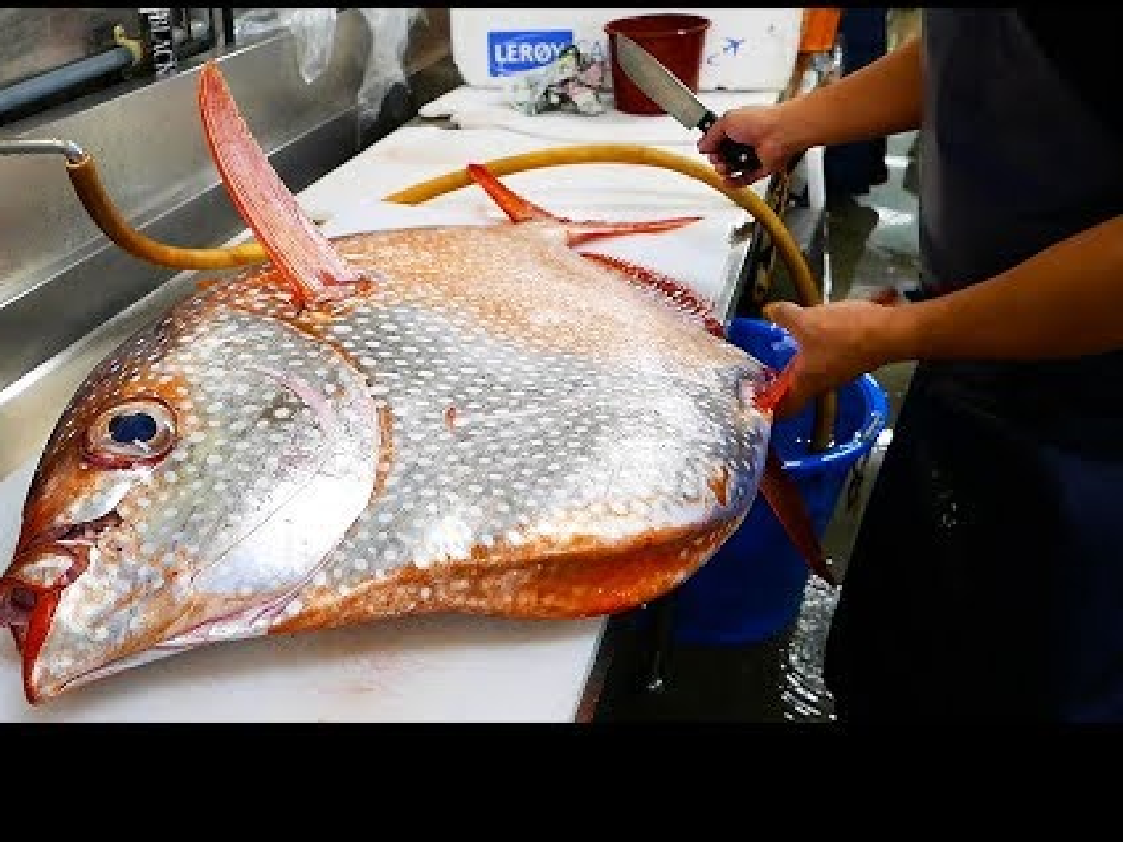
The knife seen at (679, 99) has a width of 5 centimeters.
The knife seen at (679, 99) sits 258 centimeters from the camera.
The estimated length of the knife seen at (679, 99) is 28 centimeters.
